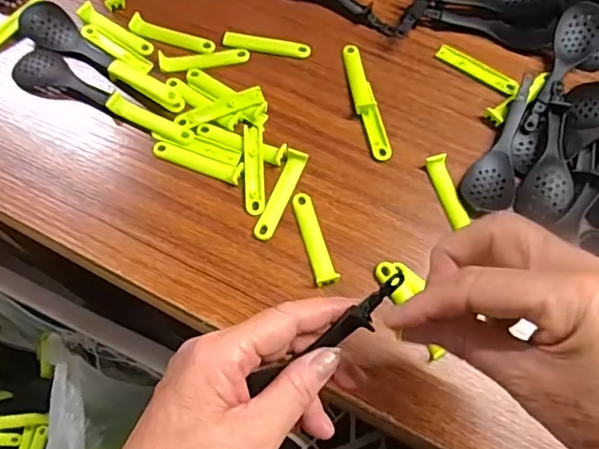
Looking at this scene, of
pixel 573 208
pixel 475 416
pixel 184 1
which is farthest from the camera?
pixel 184 1

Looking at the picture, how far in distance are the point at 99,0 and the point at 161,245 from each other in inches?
10.01

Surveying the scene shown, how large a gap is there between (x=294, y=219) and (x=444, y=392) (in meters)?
0.16

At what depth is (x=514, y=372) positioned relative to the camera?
25.5 cm

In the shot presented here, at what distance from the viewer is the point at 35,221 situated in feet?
1.46

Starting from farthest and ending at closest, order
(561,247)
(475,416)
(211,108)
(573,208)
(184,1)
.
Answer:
(184,1), (211,108), (573,208), (475,416), (561,247)

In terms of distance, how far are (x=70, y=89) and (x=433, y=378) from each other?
37.4 cm

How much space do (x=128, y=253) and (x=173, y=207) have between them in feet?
0.16

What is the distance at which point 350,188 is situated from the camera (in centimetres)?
45.3

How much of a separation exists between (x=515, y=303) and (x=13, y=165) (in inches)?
15.68

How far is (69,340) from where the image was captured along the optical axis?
65.8 centimetres

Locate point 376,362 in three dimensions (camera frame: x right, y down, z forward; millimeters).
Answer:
(53, 94, 392)

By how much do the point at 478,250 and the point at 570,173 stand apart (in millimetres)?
211

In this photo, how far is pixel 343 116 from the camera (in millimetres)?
479

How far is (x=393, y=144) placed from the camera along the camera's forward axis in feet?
1.52

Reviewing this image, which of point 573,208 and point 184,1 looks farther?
point 184,1

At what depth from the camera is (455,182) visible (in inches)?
17.74

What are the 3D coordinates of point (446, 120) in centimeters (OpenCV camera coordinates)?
(12.2, -8.6, 47.7)

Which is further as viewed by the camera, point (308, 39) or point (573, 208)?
point (308, 39)

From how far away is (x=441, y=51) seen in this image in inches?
19.88

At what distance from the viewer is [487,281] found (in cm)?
25.1

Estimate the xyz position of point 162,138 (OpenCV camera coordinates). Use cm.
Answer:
(-11.1, -7.0, 46.9)

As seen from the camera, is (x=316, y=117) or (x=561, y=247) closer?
(x=561, y=247)
